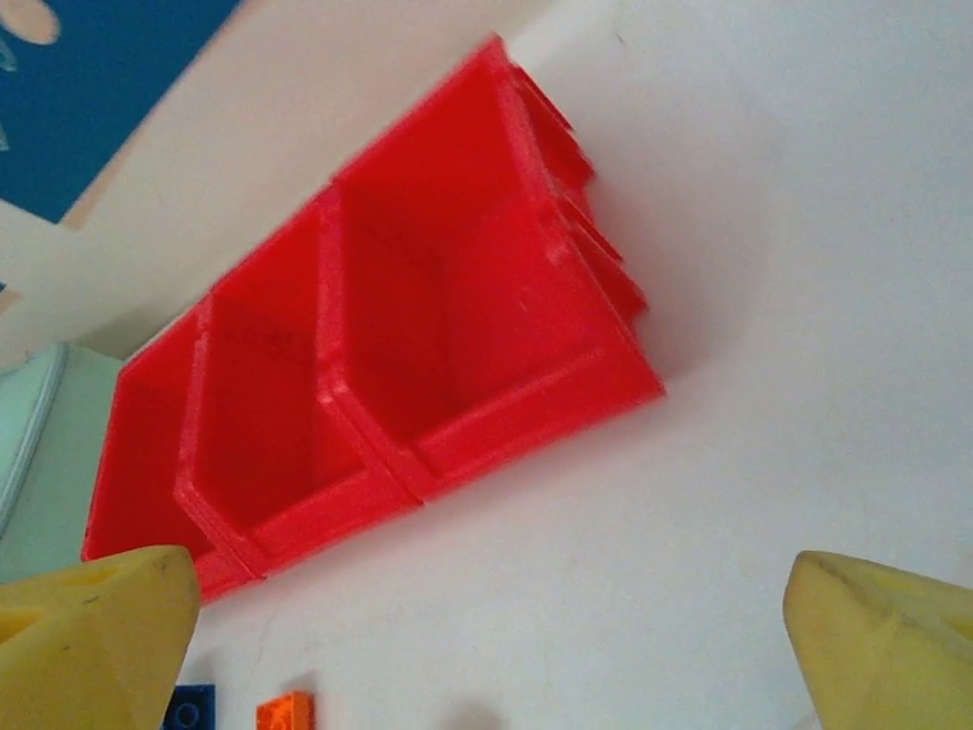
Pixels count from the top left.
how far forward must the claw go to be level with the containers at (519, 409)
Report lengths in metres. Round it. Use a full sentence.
Measured along the approach axis, the fingertips are short of the containers at (519, 409) by 0.13 m.
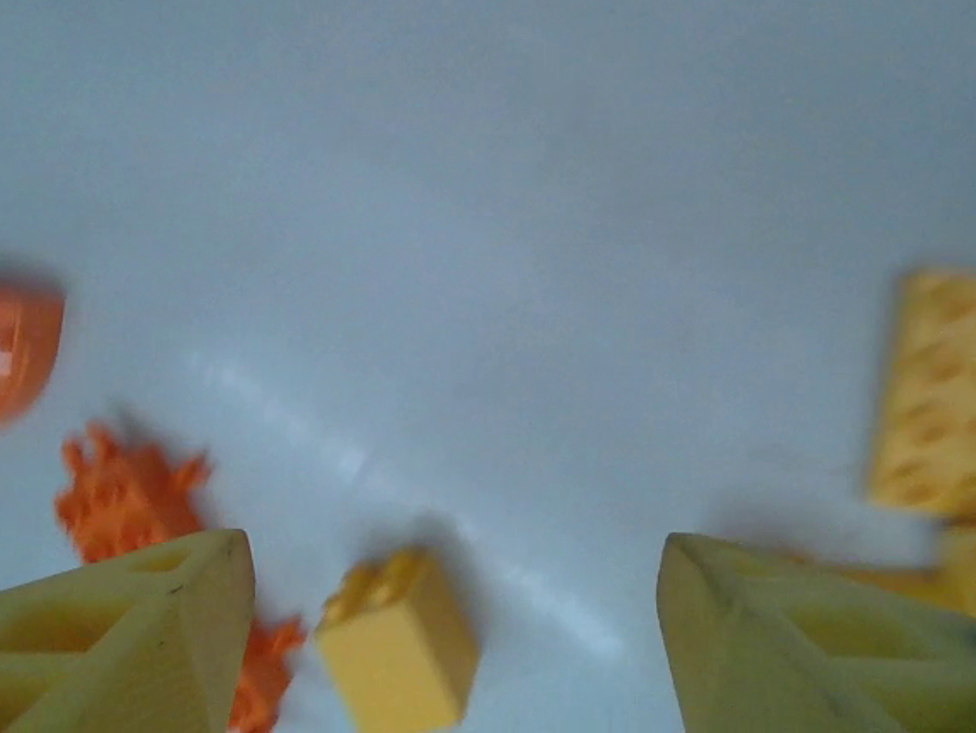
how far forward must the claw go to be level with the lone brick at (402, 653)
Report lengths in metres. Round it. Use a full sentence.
Measured along the approach axis, the fingertips are short of the lone brick at (402, 653) by 0.05 m.
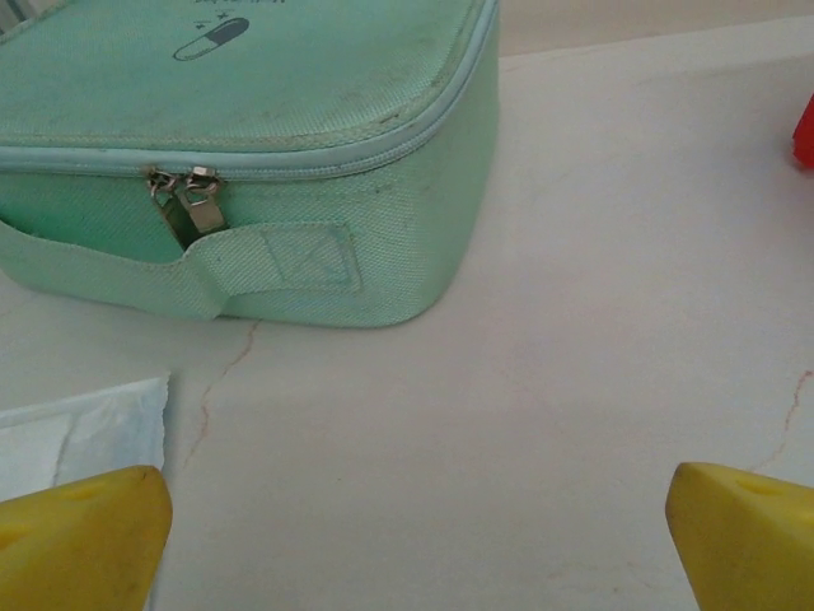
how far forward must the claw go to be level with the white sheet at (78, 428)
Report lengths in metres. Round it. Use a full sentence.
Measured along the approach axis, the fingertips are short of the white sheet at (78, 428) by 0.08 m.
